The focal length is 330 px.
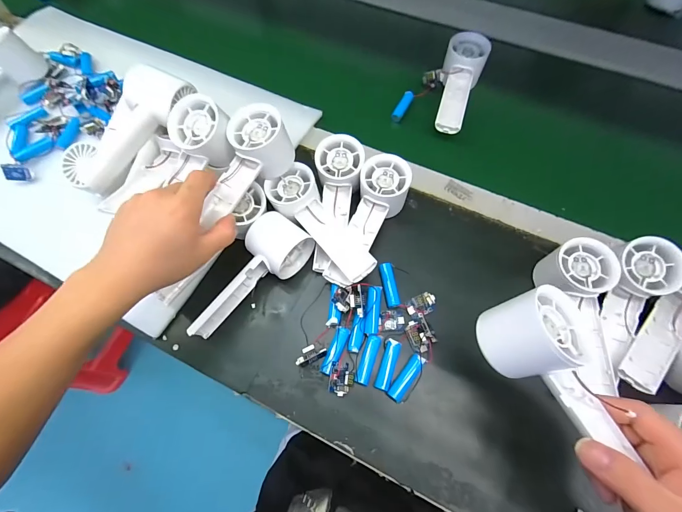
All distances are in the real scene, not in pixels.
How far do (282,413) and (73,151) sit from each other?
1.219ft

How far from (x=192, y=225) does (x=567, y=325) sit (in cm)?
30.8

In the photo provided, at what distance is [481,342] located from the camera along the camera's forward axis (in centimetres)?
25.3

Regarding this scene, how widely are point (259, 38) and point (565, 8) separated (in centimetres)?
99.7

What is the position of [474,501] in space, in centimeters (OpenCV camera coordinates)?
(12.1, 22.4, 29.7)

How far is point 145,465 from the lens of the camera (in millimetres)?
1090

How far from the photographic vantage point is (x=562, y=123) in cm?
90.5

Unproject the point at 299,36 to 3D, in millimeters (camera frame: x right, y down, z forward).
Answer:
(-151, -801, 1194)

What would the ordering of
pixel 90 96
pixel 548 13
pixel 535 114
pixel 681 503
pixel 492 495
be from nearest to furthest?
1. pixel 681 503
2. pixel 492 495
3. pixel 90 96
4. pixel 548 13
5. pixel 535 114

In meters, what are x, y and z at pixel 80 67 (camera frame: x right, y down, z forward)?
(-0.401, -0.290, 0.503)

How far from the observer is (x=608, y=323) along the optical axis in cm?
34.2

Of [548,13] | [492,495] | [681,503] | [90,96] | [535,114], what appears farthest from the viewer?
[535,114]

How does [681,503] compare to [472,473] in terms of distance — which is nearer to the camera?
[681,503]

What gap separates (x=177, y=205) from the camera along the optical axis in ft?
0.89

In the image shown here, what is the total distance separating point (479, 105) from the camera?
1059 millimetres

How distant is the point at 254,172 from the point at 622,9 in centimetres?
78.8

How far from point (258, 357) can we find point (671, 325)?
418 mm

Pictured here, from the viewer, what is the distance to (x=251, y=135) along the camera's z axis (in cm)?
33.8

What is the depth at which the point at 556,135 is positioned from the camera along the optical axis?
892mm

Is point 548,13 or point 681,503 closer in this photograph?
point 681,503

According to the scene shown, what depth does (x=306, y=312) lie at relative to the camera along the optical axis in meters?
0.37

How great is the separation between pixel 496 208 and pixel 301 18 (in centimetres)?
116.7

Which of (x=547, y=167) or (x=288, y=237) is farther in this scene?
(x=547, y=167)
